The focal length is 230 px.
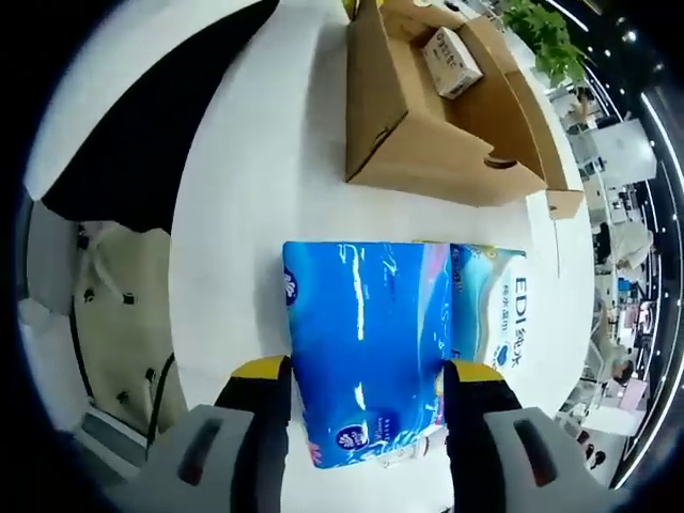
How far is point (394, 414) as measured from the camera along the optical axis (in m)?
0.103

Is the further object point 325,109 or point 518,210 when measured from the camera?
point 518,210

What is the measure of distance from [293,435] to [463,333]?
0.152 meters

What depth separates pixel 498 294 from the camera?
13.2 centimetres

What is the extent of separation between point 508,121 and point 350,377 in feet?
0.852

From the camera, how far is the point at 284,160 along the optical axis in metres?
0.151

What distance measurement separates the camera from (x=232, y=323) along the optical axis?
130 mm

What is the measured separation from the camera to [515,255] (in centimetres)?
14.6

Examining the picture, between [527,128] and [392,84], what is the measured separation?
153 millimetres

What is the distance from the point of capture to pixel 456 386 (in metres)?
0.079

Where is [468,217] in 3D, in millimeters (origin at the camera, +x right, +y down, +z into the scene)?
(114, -46, 214)

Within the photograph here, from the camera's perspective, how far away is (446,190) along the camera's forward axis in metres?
0.174

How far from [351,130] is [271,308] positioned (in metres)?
0.146

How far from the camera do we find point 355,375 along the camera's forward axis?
97 millimetres

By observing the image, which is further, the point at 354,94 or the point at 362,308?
the point at 354,94

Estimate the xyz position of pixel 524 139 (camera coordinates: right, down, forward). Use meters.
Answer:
(0.156, -0.116, 0.148)

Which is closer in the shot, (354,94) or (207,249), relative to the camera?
(207,249)

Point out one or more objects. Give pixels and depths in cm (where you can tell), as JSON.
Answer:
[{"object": "soft blue tissue pack", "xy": [369, 342], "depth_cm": 10.1}, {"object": "white table", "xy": [257, 192], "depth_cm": 14.3}, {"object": "box", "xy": [428, 151], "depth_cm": 11.4}, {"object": "green plant", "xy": [545, 27]}, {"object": "small carton", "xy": [451, 61]}, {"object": "black strip", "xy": [138, 128]}]
